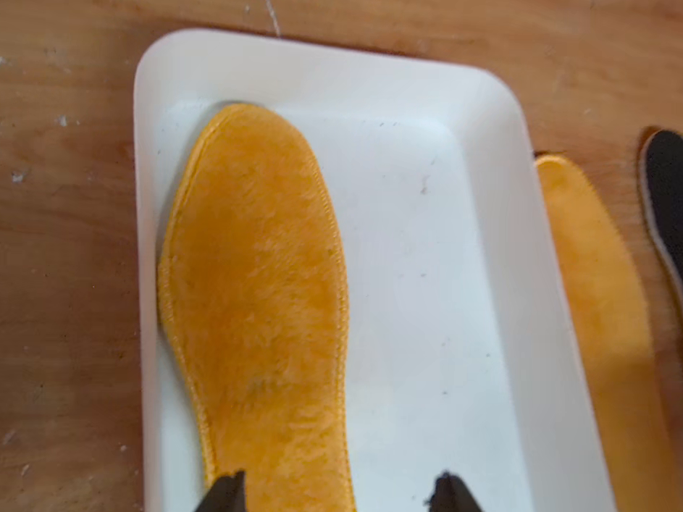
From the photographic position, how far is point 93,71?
20.5 centimetres

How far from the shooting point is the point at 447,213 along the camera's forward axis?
0.265 metres

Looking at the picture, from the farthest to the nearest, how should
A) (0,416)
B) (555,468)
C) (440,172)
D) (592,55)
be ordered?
(592,55)
(440,172)
(555,468)
(0,416)

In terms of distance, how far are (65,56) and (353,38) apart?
0.147 meters

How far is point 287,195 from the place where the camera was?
21.6cm

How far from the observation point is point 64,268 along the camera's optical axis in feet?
0.610

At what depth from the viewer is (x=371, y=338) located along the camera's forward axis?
229 mm

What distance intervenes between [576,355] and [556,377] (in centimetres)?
1.6

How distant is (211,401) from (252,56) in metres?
0.132

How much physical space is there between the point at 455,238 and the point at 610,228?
123 millimetres

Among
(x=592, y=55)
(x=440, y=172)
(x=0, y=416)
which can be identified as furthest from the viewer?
(x=592, y=55)

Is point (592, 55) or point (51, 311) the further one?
point (592, 55)

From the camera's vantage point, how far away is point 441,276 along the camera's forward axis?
0.254 metres

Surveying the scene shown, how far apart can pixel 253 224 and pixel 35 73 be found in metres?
0.108

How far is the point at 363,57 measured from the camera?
0.215 meters

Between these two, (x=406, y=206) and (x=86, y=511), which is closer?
(x=86, y=511)

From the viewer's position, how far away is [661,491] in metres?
0.286

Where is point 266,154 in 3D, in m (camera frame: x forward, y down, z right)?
(0.216, -0.043, -0.033)

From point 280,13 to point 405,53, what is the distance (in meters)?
0.077

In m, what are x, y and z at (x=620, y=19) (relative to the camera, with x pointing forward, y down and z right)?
(0.387, -0.180, 0.225)

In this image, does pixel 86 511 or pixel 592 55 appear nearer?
pixel 86 511

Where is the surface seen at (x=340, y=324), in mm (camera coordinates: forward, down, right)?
(215, 27, 0)

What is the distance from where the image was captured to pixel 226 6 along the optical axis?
0.239m
